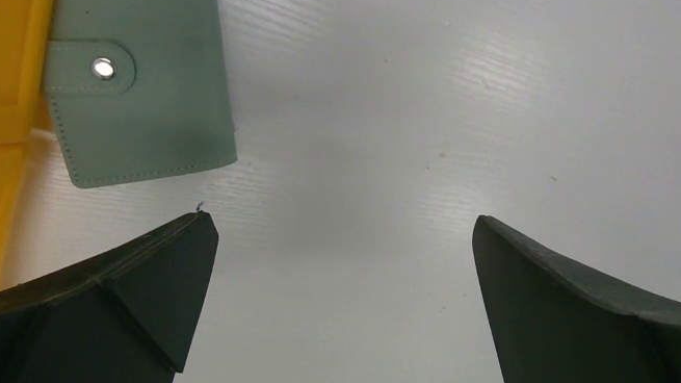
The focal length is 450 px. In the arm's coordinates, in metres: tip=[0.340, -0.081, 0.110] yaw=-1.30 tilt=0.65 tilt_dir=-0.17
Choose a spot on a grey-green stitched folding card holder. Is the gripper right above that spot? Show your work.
Grey-green stitched folding card holder: pixel (143, 126)
Where the gripper would land: (291, 148)
Gap right in the picture ~ -0.068 m
Gap up in the picture ~ 0.020 m
Picture right, in the arm's axes = (cos(yaw), sin(yaw)) = (cos(-1.30), sin(-1.30)) = (0.267, -0.964)
Picture up, in the arm's axes = (-sin(yaw), cos(yaw)) = (0.964, 0.267)
Move = gap right * picture right + gap up * picture up = -0.068 * (0.267, -0.964) + 0.020 * (0.964, 0.267) = (0.001, 0.071) m
New position = tip + move = (0.340, -0.081) + (0.001, 0.071) = (0.341, -0.010) m
Distance to move = sqrt(0.001**2 + 0.071**2) = 0.071 m
Lined up (within 0.02 m)? 0.071 >= 0.02, so no
